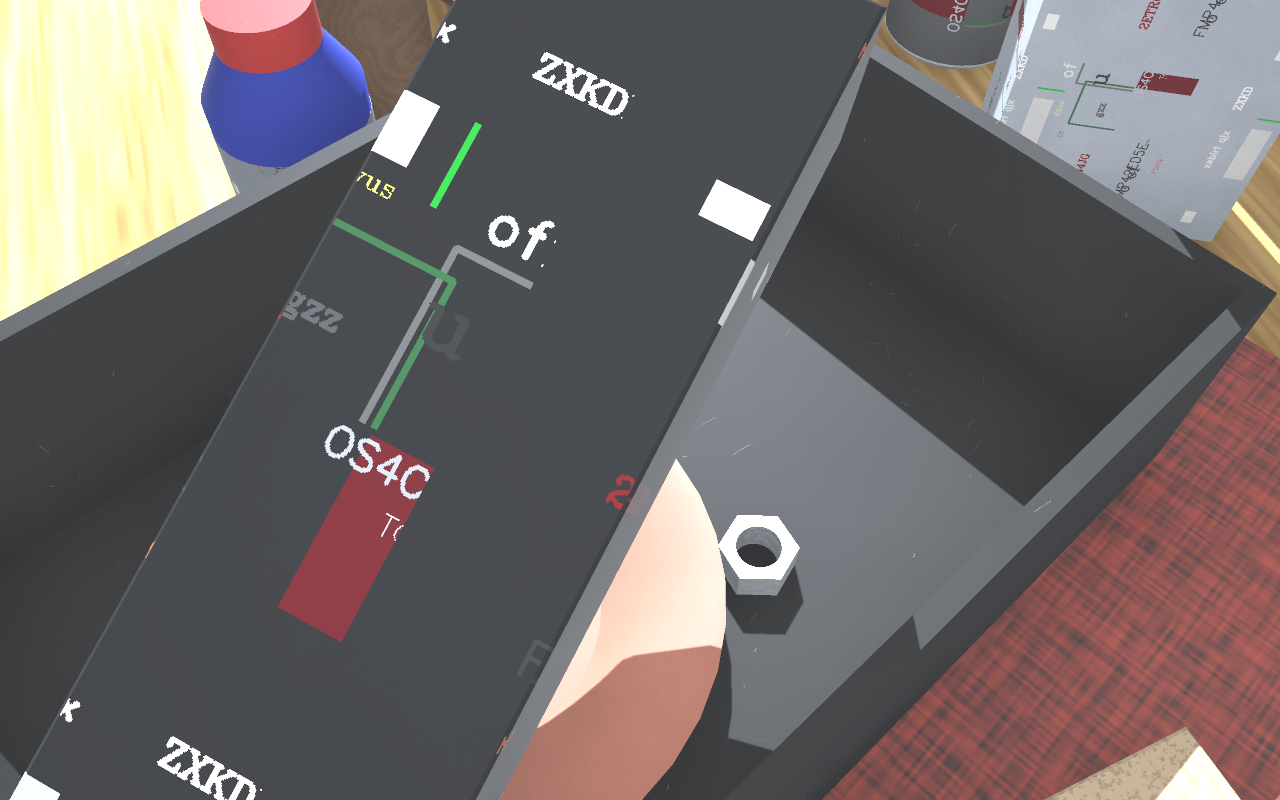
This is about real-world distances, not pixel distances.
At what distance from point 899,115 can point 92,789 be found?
0.268 meters

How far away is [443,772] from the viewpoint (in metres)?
0.179

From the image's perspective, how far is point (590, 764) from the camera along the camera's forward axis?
26.3 cm

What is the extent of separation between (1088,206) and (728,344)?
0.127 metres

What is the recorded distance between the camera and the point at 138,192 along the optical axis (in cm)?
39.5

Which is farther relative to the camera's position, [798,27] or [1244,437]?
[1244,437]

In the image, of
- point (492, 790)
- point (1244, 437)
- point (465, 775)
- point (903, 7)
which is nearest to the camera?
point (465, 775)

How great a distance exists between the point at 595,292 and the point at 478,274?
0.81 inches

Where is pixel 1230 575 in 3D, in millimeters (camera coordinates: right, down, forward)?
(167, 50, 311)

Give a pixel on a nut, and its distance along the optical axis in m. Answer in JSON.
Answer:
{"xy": [766, 537], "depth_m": 0.307}

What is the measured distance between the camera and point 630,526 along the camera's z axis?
8.42 inches

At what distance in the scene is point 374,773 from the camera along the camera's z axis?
0.180 meters

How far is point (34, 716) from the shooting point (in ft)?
0.919

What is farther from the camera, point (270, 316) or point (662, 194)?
point (270, 316)

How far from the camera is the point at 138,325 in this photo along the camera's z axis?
11.18 inches

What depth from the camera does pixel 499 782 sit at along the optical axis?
0.214 metres

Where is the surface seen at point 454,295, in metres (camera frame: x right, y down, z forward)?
(-0.032, -0.018, 0.189)

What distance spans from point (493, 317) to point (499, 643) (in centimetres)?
5.5
